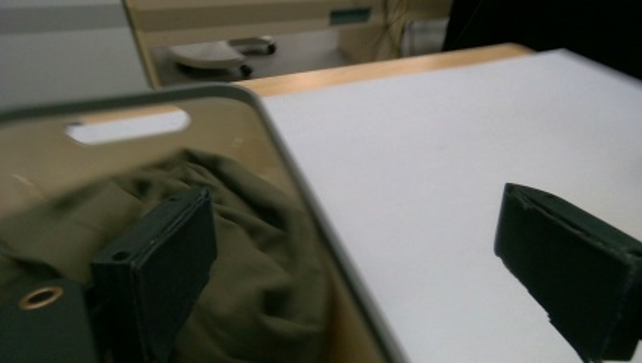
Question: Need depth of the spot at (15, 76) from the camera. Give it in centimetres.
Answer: 112.1 cm

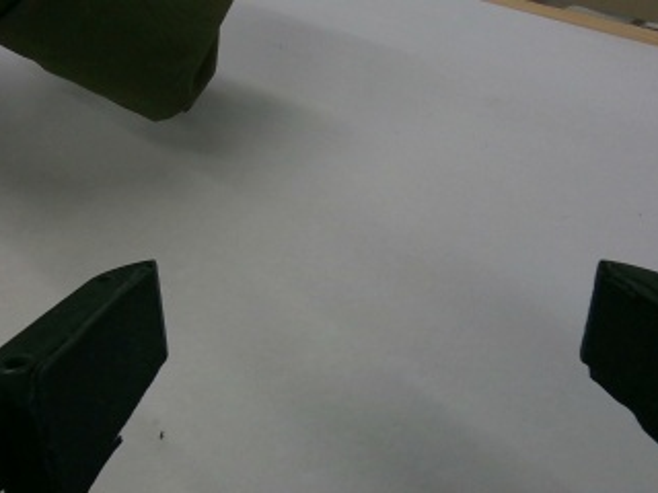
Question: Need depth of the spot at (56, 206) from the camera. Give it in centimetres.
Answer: 19.5 cm

